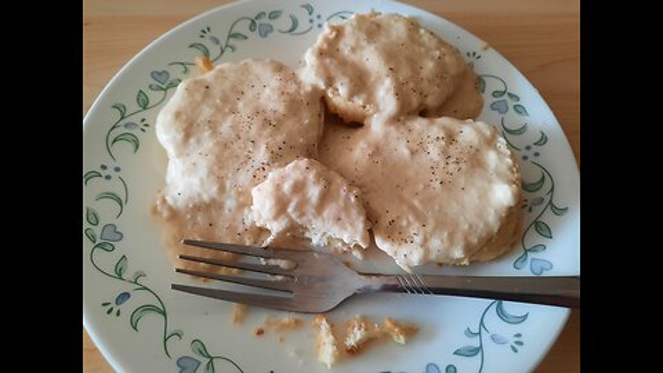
[INFO] depth at the gravy-covered biscuit at (231, 148): 412 millimetres.
[INFO] depth of the fork tines at (243, 281): 391 millimetres.
[INFO] the biscuit crumb at (325, 341) depth estimate: 385 millimetres.
[INFO] the metal fork at (343, 281) ↔ the biscuit crumb at (325, 341) distance: 26 millimetres.
